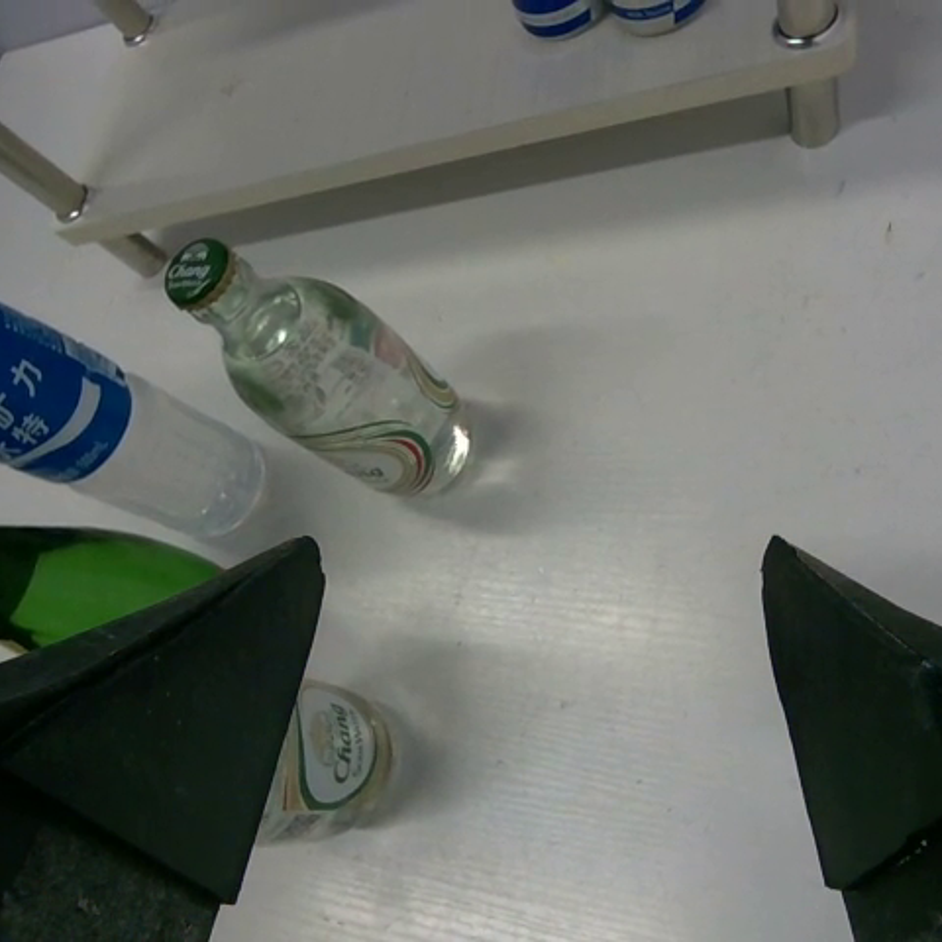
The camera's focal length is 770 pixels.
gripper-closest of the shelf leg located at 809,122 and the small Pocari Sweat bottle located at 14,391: The small Pocari Sweat bottle
